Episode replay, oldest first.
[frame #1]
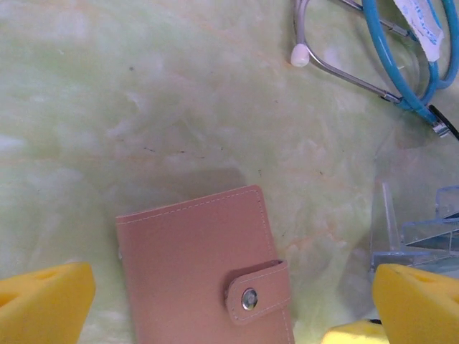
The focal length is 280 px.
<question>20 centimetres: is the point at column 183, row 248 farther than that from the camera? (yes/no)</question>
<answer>no</answer>
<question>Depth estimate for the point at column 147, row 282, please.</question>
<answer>Around 12.0 centimetres.</answer>
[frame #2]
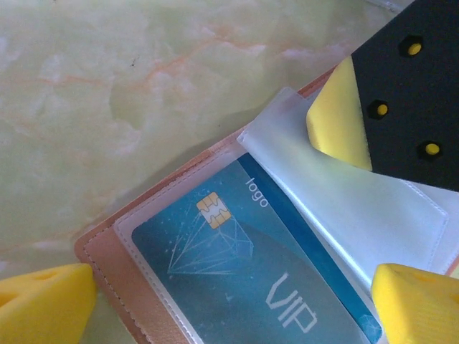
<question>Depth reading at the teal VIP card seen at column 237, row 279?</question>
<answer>The teal VIP card seen at column 237, row 279 sits about 10.3 centimetres away.</answer>
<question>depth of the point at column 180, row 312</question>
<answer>Depth: 9.7 centimetres.</answer>
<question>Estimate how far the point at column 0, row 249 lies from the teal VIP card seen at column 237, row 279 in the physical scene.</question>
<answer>~8.0 centimetres</answer>
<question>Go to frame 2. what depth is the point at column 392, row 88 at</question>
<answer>I'd estimate 7.7 centimetres.</answer>
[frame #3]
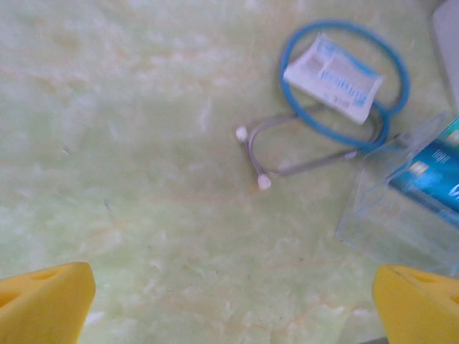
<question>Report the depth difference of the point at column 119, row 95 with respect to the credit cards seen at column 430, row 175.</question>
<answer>By about 4.3 centimetres.</answer>
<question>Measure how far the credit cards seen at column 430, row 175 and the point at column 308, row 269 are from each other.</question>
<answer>roughly 13.2 centimetres</answer>
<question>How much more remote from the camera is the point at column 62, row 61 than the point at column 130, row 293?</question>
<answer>5.3 centimetres.</answer>
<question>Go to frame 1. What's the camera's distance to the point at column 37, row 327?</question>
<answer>The depth is 6.8 centimetres.</answer>
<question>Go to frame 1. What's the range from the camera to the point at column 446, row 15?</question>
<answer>Close to 31.9 centimetres.</answer>
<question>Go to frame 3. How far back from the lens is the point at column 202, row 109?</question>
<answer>Roughly 29.2 centimetres from the viewpoint.</answer>
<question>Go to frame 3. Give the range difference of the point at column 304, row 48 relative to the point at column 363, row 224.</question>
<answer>It's 5.9 centimetres farther away.</answer>
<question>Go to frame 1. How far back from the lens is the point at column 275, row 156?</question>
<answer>Roughly 17.9 centimetres from the viewpoint.</answer>
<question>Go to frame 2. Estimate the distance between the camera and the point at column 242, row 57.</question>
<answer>That's 13.0 centimetres.</answer>
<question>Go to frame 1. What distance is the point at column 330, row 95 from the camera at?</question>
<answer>Looks like 20.9 centimetres.</answer>
